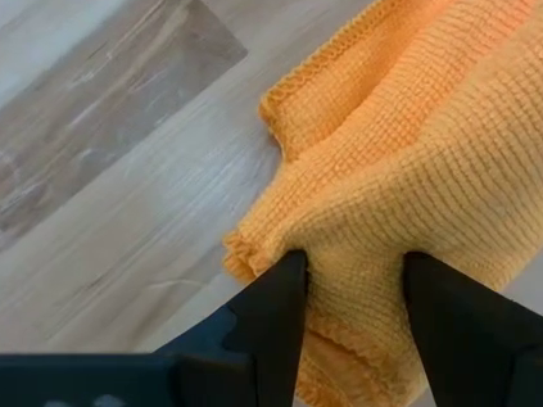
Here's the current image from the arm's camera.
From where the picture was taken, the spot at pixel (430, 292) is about 3 in away.
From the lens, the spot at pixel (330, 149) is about 4 in away.
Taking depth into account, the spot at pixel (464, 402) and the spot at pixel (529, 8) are 4 in apart.
